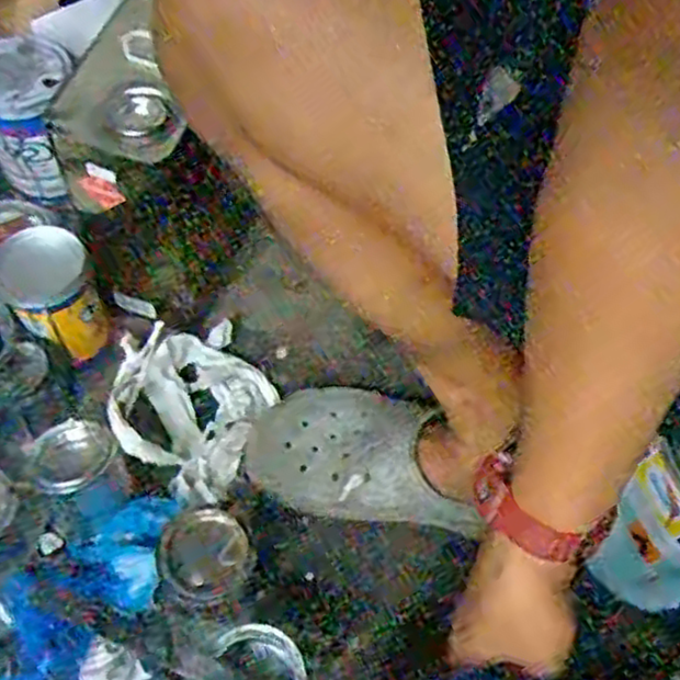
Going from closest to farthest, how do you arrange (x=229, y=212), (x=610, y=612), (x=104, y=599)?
(x=610, y=612) → (x=104, y=599) → (x=229, y=212)

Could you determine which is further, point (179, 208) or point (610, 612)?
point (179, 208)

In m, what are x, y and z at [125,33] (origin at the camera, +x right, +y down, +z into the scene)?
(-0.165, -0.235, 0.609)

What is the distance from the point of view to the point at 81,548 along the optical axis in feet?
2.043

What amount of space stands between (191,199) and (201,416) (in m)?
0.198

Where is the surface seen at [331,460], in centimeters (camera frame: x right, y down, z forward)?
(-0.8, 10.1, 66.4)

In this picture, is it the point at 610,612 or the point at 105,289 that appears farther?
the point at 105,289

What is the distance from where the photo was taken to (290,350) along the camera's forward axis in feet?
2.547

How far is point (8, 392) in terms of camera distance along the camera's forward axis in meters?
0.664

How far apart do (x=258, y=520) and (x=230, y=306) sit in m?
0.221

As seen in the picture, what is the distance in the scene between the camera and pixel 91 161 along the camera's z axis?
58.0 centimetres

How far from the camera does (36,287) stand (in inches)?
26.46

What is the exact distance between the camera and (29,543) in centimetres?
62.5

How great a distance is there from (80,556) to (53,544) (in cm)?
3.0

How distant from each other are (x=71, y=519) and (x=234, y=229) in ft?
0.913

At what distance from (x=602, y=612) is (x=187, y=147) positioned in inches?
16.76

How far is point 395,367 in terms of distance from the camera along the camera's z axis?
706 millimetres

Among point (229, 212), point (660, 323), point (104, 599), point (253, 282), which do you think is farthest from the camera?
point (253, 282)

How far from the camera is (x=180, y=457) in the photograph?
2.263 ft

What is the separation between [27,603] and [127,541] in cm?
8.6

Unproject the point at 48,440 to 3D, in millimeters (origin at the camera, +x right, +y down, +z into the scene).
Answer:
(-243, 84, 651)

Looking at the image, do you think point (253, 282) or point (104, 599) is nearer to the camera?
point (104, 599)

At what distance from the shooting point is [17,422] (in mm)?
654
